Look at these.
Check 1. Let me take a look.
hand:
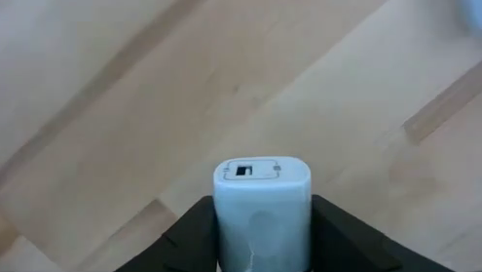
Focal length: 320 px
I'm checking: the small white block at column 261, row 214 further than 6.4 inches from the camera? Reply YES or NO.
NO.
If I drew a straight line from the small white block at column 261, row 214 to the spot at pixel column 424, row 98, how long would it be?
3.6 inches
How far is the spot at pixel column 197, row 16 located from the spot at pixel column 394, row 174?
~4.0 inches
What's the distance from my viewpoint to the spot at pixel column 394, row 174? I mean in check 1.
It's 5.3 inches away.
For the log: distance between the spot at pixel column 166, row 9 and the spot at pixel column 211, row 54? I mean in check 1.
About 0.9 inches, straight-line.
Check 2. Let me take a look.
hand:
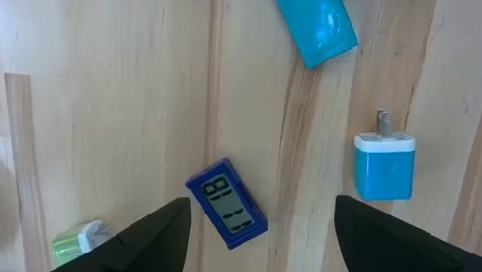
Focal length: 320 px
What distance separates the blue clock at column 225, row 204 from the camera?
It's 9.1 inches away.
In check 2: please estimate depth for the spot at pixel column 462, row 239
The camera is 9.1 inches from the spot at pixel column 462, row 239.
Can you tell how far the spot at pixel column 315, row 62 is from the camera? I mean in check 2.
Around 8.0 inches.
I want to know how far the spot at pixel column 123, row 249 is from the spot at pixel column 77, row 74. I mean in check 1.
The distance is about 2.8 inches.
